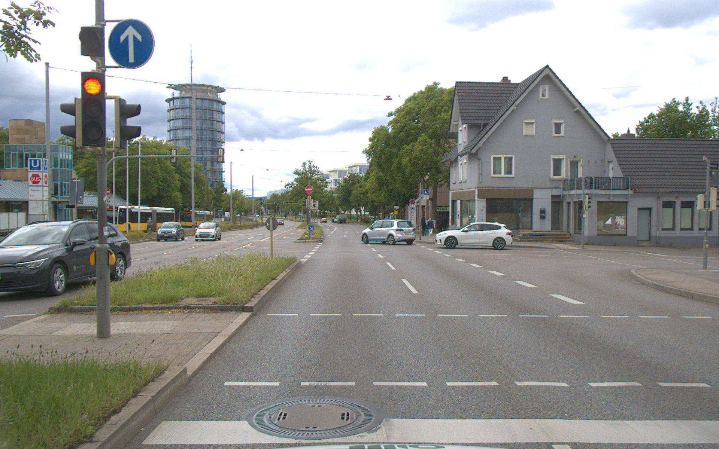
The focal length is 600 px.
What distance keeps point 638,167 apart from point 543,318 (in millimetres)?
35899

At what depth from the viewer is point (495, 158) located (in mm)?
44161

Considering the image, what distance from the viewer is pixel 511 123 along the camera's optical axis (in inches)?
1727

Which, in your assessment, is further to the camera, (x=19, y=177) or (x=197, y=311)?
(x=19, y=177)

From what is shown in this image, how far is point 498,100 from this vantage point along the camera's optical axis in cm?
4789

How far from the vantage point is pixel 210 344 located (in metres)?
7.21

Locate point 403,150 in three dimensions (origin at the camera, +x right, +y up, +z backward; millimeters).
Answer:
(3835, 6665, -60123)

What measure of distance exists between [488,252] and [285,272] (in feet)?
56.7

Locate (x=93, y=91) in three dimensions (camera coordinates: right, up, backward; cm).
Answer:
(-328, 150, -730)

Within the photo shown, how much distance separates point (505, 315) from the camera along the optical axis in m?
9.92

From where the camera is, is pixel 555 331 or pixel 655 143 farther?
pixel 655 143

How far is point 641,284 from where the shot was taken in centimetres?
1561

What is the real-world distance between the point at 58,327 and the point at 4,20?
20.2 ft

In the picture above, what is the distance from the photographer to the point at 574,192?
41.8 metres

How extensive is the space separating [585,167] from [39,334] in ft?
137

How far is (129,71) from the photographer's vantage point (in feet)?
24.7

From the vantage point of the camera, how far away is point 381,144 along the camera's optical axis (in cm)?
6166

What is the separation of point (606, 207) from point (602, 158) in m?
3.40

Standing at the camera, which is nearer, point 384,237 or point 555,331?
point 555,331

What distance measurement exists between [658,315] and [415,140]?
51527mm

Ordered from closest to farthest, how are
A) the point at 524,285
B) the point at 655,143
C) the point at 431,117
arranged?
the point at 524,285 < the point at 655,143 < the point at 431,117

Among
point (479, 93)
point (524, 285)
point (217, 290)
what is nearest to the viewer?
point (217, 290)

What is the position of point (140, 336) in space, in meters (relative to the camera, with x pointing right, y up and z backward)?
(-2.87, -1.41, -7.71)
